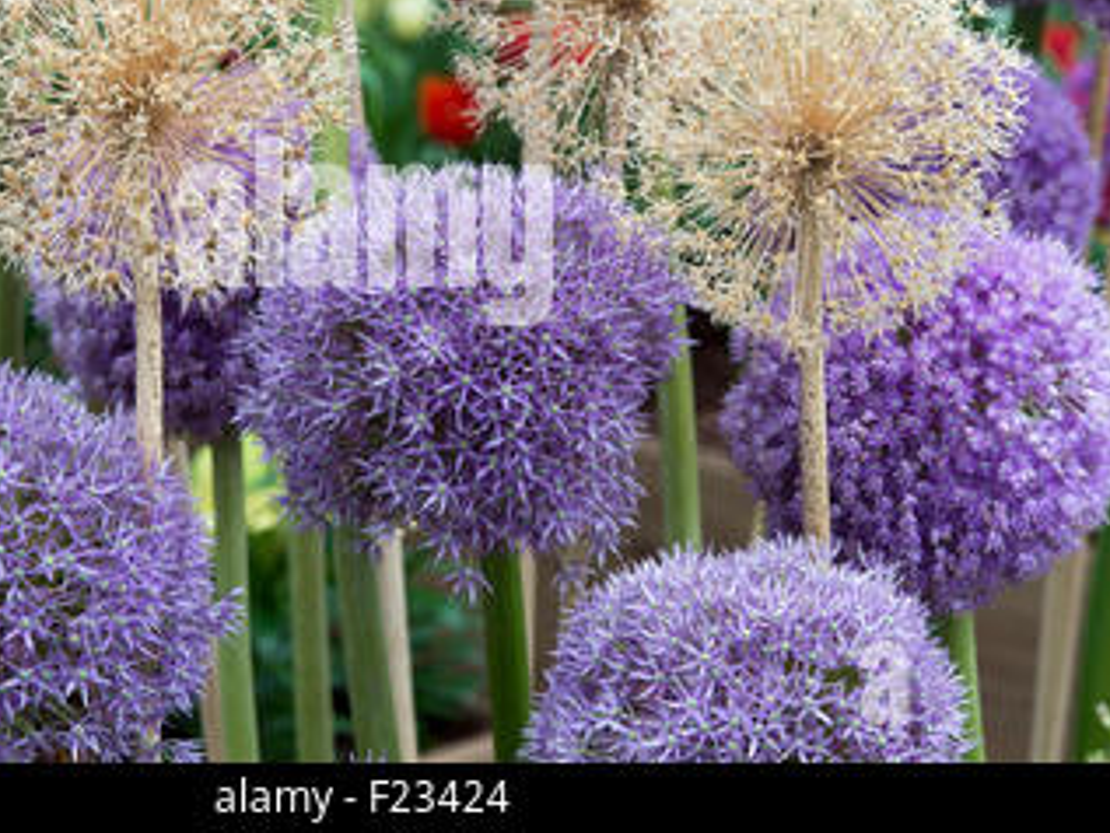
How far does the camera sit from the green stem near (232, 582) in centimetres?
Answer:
115.3 cm
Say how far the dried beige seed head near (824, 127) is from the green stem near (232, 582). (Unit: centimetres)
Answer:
32.5 cm
